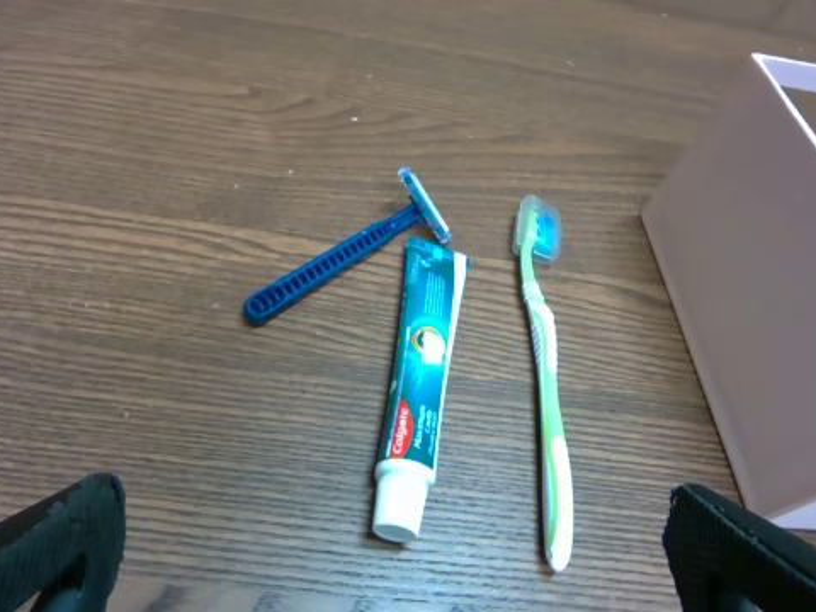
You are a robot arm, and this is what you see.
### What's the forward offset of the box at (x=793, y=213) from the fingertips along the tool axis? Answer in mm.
146 millimeters

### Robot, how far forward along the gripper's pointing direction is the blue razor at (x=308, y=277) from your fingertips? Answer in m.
0.163 meters

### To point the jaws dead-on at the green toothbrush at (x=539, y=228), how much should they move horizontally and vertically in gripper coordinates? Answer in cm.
right: 7.6 centimeters / down: 2.1 centimeters

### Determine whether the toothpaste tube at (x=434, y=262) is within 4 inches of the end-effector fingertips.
no

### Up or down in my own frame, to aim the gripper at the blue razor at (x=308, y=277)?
down

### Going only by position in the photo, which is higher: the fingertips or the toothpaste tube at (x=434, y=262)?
the toothpaste tube at (x=434, y=262)

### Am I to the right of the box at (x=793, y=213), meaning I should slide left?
no

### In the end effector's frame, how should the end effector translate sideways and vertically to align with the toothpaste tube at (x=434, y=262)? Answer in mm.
right: 16 millimeters / down: 25 millimeters

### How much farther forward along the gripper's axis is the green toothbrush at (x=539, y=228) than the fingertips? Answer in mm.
221 millimeters

